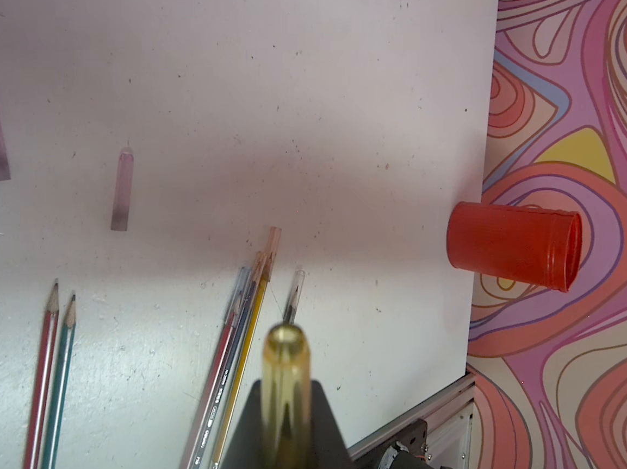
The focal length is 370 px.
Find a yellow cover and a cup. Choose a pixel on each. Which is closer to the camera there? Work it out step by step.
Yellow cover: pixel (285, 355), depth ≈ 7.8 cm
Cup: pixel (514, 248), depth ≈ 50.7 cm
Comparison: 7.8 < 50.7
Closer: yellow cover
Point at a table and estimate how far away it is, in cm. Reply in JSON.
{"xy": [211, 18], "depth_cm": 28.0}
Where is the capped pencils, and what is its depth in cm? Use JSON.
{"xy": [234, 327], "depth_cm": 31.0}
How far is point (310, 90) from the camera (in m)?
0.36
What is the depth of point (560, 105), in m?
0.63
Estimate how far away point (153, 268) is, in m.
0.26
